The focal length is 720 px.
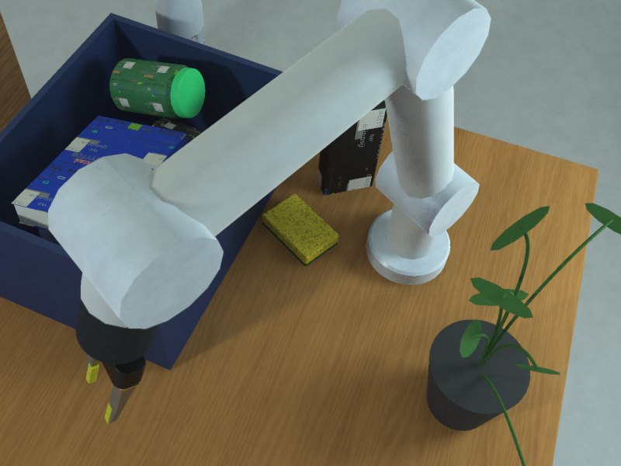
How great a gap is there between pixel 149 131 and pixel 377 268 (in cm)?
39.8

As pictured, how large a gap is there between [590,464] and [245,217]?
1.072 metres

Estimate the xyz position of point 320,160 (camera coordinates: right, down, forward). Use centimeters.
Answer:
(1.7, -11.8, 117.2)

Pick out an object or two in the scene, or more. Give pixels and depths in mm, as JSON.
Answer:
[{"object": "jar", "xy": [157, 88], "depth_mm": 1014}, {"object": "sponge", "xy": [300, 229], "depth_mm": 1132}, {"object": "box", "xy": [353, 154], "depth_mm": 1135}]

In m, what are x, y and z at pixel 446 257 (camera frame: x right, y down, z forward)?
(0.210, 0.038, 1.109)

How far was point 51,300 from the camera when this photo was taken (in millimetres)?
984

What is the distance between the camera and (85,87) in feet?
3.571

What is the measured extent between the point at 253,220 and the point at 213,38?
1.399m

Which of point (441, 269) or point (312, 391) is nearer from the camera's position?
point (312, 391)

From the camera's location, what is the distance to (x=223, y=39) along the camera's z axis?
237.4 centimetres

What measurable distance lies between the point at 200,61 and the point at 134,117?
0.774 feet

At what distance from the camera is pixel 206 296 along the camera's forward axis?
3.433 feet

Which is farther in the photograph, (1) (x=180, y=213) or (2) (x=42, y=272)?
(2) (x=42, y=272)

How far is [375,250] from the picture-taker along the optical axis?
1105 mm

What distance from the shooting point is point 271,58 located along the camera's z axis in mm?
2338

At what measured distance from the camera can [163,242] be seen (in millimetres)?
535

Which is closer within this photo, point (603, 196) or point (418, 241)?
point (418, 241)

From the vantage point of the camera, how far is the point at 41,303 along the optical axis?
39.79 inches
